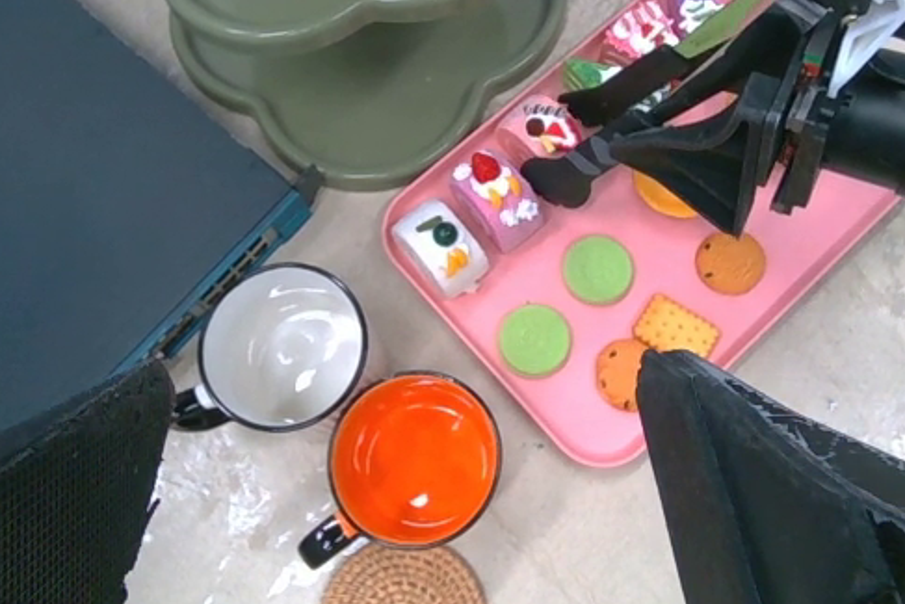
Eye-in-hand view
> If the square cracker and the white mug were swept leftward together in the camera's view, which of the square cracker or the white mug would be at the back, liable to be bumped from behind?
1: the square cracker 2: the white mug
1
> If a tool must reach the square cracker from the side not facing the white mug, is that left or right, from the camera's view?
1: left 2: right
2
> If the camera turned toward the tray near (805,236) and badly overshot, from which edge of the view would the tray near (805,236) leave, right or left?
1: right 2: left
2
